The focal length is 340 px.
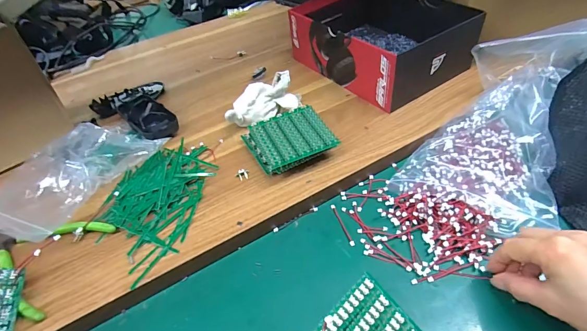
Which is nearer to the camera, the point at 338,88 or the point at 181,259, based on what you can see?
the point at 181,259

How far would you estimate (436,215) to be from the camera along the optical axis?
36.9cm

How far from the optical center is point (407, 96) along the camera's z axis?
0.48 meters

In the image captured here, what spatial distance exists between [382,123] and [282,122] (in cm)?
14.0

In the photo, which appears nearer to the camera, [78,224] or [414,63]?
[78,224]

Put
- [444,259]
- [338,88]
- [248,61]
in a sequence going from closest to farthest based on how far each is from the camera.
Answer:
[444,259] → [338,88] → [248,61]

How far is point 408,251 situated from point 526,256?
0.11 m

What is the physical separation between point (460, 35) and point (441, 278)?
0.34 metres

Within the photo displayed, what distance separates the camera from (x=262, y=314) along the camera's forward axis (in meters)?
0.33

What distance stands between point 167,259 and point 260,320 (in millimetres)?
112

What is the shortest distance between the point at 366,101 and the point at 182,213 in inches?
11.94

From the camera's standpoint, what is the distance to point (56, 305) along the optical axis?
324 mm

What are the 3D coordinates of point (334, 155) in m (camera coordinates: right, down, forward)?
(0.052, -0.013, 0.430)

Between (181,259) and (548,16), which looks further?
(548,16)

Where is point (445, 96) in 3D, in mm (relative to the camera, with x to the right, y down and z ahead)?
(219, -99, 490)

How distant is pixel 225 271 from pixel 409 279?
18.5 centimetres

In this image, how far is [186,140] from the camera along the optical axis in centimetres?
47.0

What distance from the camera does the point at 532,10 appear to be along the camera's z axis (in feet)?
1.89

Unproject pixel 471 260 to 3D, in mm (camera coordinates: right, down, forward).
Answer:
(177, 94, 339)

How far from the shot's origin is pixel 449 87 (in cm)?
49.8

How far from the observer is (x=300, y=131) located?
0.42m

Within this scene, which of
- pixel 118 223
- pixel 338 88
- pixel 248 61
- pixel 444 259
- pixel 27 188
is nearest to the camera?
pixel 444 259

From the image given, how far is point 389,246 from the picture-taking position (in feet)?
1.18
